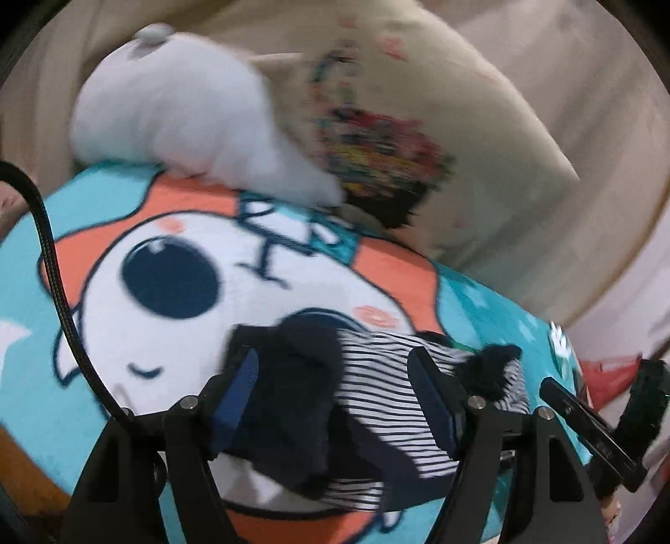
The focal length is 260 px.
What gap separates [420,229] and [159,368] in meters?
0.322

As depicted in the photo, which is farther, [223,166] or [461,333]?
[461,333]

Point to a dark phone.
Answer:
(586,423)

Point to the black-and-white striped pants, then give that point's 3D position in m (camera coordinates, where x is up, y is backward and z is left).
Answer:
[377, 398], at (-0.083, -0.168, -0.031)

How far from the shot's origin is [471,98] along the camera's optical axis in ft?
0.566

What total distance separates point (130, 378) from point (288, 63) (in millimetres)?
370

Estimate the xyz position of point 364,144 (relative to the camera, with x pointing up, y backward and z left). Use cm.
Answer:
(14.5, -24.4, -3.2)

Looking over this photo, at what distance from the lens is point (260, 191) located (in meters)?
0.305

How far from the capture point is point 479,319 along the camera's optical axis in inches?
13.35

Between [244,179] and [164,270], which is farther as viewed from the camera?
[244,179]

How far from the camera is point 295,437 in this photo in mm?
129

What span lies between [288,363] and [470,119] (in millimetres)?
265

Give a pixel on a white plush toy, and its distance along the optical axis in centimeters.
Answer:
(189,117), 20.4 centimeters

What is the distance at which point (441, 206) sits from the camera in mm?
282

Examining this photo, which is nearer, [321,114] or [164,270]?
[164,270]

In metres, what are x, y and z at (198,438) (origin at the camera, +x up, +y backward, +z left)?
(-0.046, -0.058, 0.040)

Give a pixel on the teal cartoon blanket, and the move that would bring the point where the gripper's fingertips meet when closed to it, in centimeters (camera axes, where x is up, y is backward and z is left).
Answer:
(138, 318), offset (0.6, -2.5, 15.0)

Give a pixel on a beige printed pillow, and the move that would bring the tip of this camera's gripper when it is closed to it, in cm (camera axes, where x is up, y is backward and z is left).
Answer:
(419, 138), offset (17.7, -8.8, -8.6)

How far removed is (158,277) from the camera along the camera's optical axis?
18.7 cm

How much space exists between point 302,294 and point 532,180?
0.302 metres

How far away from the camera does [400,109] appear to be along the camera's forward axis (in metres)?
0.201

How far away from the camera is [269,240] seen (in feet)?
0.897
